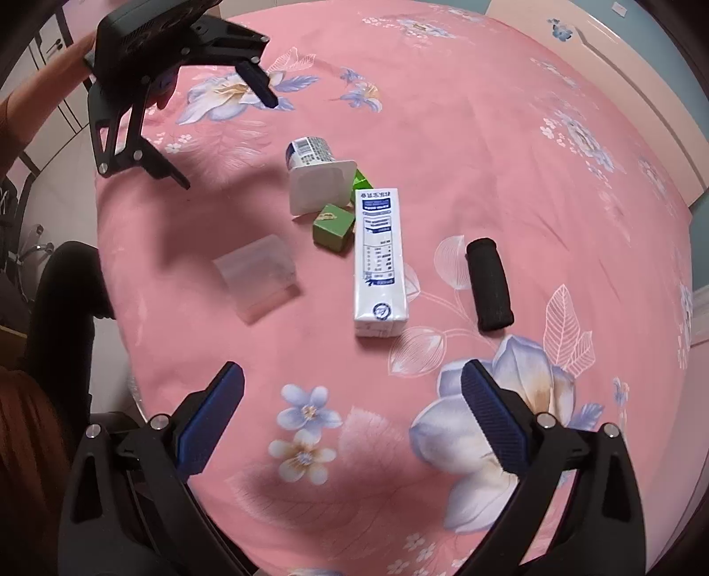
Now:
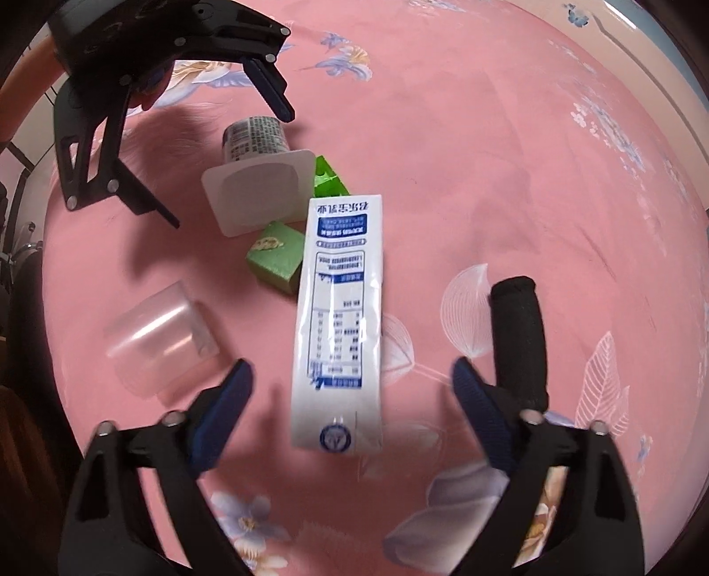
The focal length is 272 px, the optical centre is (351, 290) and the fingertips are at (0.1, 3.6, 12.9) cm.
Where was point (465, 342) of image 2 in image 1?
[451, 279]
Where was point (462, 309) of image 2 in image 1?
[448, 260]
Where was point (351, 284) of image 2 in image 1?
[384, 232]
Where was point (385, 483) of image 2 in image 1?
[408, 375]
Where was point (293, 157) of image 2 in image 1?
[342, 164]
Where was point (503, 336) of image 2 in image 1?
[476, 273]
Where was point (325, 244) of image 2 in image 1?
[367, 213]
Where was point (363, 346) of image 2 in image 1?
[394, 262]
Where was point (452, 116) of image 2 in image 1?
[440, 138]
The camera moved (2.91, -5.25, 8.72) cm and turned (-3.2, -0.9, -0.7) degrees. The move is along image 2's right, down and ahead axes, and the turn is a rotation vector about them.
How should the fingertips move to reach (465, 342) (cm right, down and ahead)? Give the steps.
Match in image 1: (451, 279)
Lens distortion: small
Without the rotation = (451, 279) rotated by (3.2, 0.9, 0.7) degrees = (456, 265)
Shift in y = 265 - 342 = -77 px
Pixels from centre = 265 - 290 = -25 px
Depth = (focal length * move down - pixels from centre * move ahead) / shift = (272 * (-5.25) - (-25) * 8.72) / (-77) = (-1428 - (-218)) / (-77) = -1210 / (-77) = 15.7 cm
Right of the camera: about 7.1 cm
Down from the camera: about 3.3 cm
Offset = (right, down, depth) - fingertips = (7.1, 3.3, 15.7) - (0.1, 3.6, 12.9) = (7.0, -0.3, 2.8) cm
Between the fingers? no
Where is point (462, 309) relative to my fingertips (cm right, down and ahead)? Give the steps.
Match in image 1: (448, 260)
Lens distortion: too large to triangulate
Estimated depth: about 15.6 cm
Right of the camera: about 6.7 cm
Down from the camera: about 1.2 cm
Offset = (right, down, depth) - fingertips = (6.7, 1.2, 15.6) - (0.1, 3.6, 12.9) = (6.6, -2.4, 2.7) cm
Between the fingers? no
